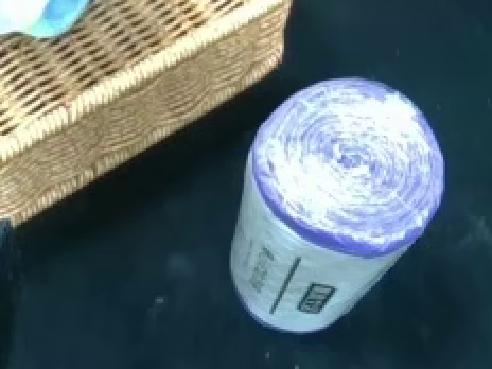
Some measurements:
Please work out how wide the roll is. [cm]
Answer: Roughly 6.1 centimetres.
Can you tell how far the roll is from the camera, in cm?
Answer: Roughly 22.1 centimetres.
